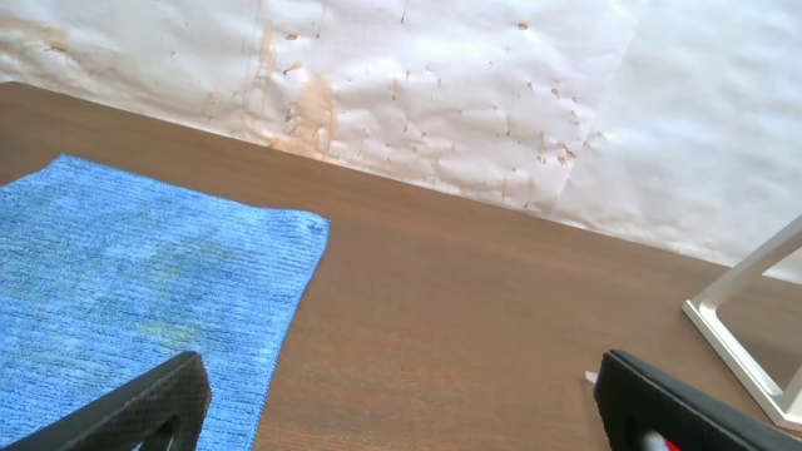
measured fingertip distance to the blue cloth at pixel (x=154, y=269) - 30 cm.
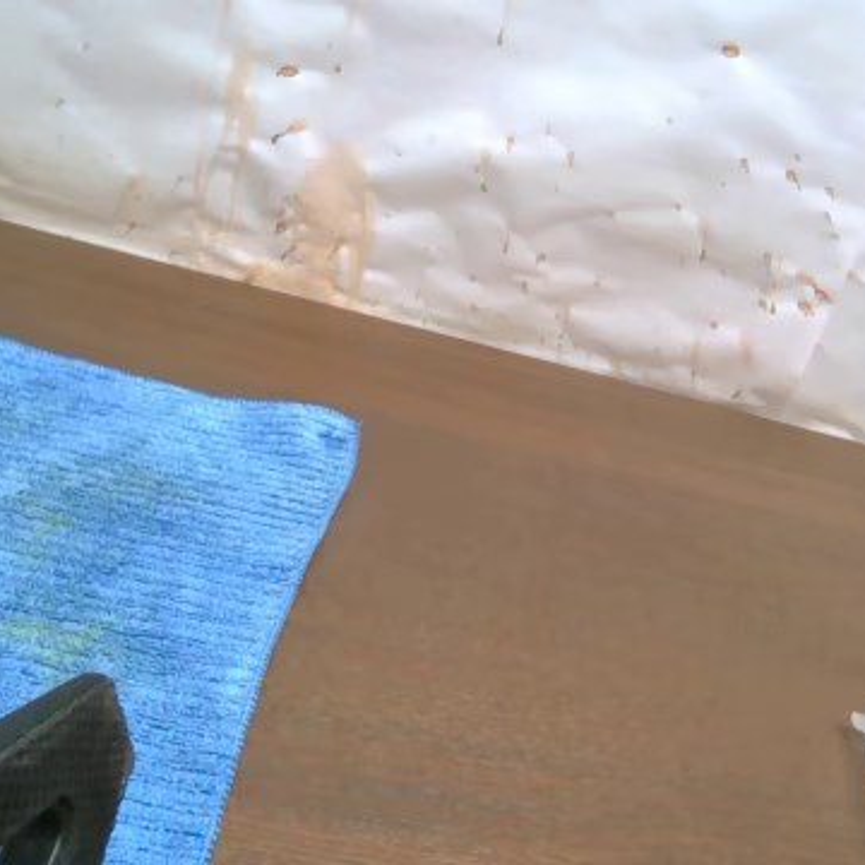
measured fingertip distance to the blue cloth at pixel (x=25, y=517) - 30 cm.
